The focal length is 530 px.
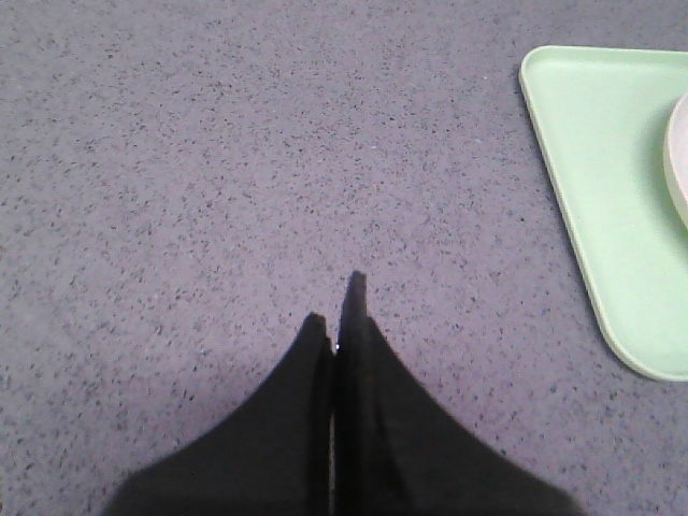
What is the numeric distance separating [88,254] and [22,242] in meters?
0.038

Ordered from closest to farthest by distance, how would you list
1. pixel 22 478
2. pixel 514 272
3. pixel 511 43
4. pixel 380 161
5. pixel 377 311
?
pixel 22 478 → pixel 377 311 → pixel 514 272 → pixel 380 161 → pixel 511 43

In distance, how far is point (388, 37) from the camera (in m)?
0.424

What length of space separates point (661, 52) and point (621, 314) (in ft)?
0.802

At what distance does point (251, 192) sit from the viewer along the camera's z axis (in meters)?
0.334

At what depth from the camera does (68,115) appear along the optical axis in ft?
1.146

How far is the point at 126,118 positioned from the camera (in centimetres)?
35.3

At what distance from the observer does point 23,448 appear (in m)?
0.247

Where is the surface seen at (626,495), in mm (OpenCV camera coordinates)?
(140, 130, 265)

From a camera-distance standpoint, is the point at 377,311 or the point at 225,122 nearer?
the point at 377,311

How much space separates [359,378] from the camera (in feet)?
0.303

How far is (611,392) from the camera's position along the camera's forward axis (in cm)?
29.1

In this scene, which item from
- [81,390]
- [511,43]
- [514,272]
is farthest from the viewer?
[511,43]

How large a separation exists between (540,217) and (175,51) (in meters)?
0.285

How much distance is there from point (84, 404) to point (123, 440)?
27 millimetres

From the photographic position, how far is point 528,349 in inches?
11.76

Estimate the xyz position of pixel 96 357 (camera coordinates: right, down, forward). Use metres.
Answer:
(-0.127, 0.063, 0.271)

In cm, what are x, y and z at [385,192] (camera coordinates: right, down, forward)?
(2.7, -2.7, 34.5)

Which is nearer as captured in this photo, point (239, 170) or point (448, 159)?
point (239, 170)

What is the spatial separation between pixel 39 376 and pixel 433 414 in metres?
0.251

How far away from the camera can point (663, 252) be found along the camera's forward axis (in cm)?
34.0

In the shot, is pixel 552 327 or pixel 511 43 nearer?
pixel 552 327

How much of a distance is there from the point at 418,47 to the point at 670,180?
0.205 m
